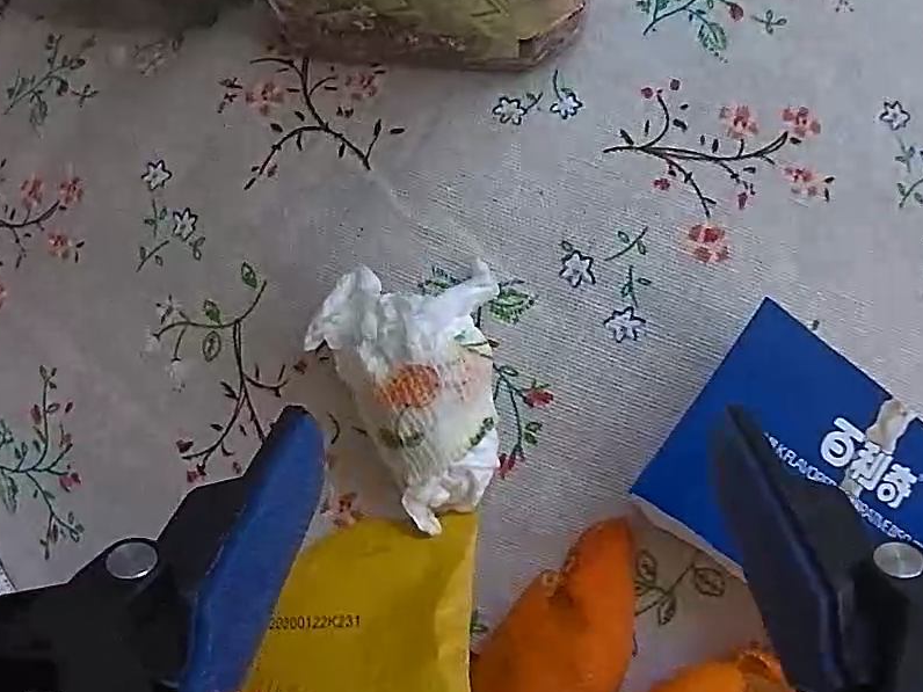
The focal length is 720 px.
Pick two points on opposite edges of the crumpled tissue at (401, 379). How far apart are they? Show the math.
True span ≈ 5.0 cm
Edges: (400, 290), (404, 510)
Span in pixels = √((404 - 400)² + (510 - 290)²) = 220 px
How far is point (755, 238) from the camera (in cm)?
17.7
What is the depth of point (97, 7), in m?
0.196
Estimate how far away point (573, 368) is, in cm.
17.1
